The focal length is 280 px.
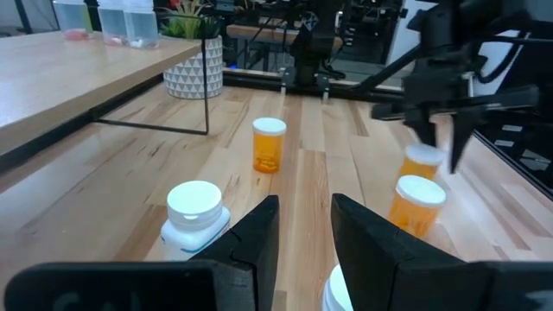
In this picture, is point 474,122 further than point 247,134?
No

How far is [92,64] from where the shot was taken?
0.861ft

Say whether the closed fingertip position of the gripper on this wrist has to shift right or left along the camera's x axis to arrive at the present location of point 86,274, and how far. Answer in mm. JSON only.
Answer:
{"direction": "left", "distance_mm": 35}

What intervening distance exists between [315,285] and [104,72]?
0.267m

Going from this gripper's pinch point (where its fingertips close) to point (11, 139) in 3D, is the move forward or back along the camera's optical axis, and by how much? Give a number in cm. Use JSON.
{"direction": "forward", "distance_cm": 3.8}

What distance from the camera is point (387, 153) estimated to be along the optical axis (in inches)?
18.86

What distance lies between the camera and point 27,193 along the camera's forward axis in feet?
1.045

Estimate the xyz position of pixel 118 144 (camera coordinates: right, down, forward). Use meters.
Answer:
(-0.246, -0.022, 0.426)

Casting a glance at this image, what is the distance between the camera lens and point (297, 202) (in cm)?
34.6

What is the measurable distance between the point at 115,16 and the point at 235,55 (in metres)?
2.055

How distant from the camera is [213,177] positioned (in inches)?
14.78

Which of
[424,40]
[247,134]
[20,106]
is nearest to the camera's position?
[20,106]

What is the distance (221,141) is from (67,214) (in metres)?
0.230

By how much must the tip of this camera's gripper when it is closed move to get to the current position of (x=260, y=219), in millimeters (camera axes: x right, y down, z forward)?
(-16, -1, -28)

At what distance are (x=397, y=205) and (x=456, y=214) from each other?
0.134 metres

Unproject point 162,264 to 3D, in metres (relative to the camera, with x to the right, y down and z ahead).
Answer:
(-0.015, 0.014, 0.036)

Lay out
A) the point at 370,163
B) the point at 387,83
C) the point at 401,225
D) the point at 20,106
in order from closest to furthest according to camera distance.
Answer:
the point at 20,106 → the point at 401,225 → the point at 370,163 → the point at 387,83

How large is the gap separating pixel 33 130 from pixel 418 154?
0.354 metres

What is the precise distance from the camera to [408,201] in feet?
0.858

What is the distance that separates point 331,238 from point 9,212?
342 millimetres

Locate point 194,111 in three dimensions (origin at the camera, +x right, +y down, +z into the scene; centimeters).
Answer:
(-16.8, -9.5, 55.9)

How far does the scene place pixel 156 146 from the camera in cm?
43.1

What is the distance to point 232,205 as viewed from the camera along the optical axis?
33.1 centimetres

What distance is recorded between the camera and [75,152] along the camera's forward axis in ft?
1.304

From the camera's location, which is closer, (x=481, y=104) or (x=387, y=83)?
(x=481, y=104)

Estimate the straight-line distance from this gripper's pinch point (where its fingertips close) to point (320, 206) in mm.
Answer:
240

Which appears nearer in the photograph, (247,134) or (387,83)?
(247,134)
